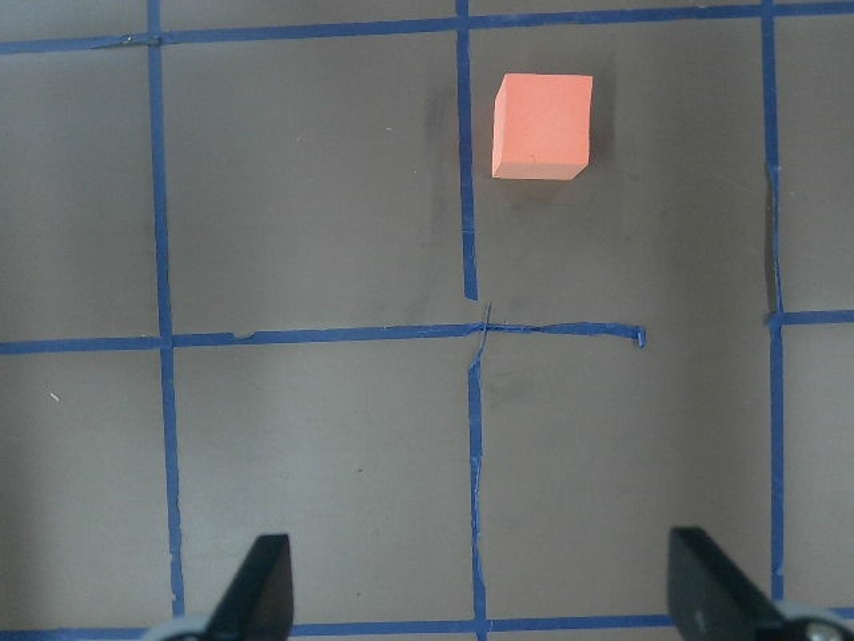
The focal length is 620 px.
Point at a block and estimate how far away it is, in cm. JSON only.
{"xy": [541, 132], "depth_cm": 42.3}
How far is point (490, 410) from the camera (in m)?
0.49
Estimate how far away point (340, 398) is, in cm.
49.0
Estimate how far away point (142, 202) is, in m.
0.49
